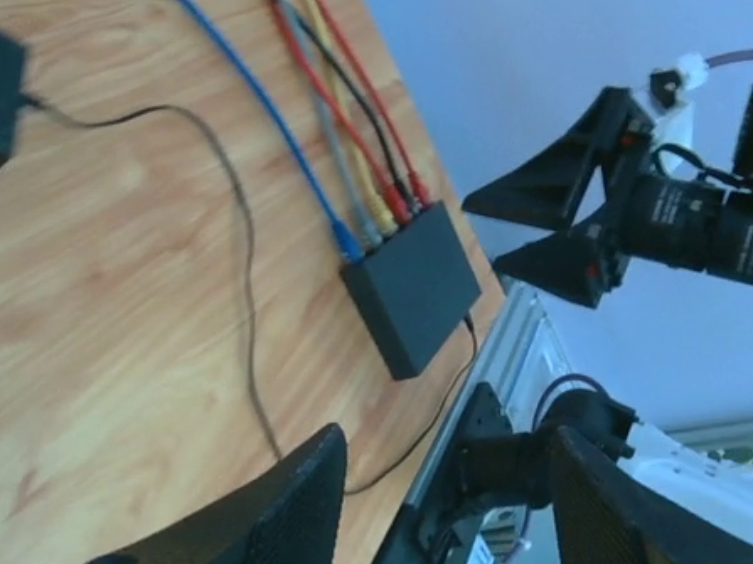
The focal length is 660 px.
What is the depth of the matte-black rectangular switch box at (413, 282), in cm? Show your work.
True span ~ 9.8 cm
Edges: (391, 237), (444, 341)
Apparent span = sqrt((444 - 391)**2 + (341 - 237)**2) = 117 px
Depth = focal length * true span / apparent span = 660 * 9.8 / 117 = 55.3 cm
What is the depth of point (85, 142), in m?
0.339
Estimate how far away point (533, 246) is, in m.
0.505
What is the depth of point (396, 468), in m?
0.515
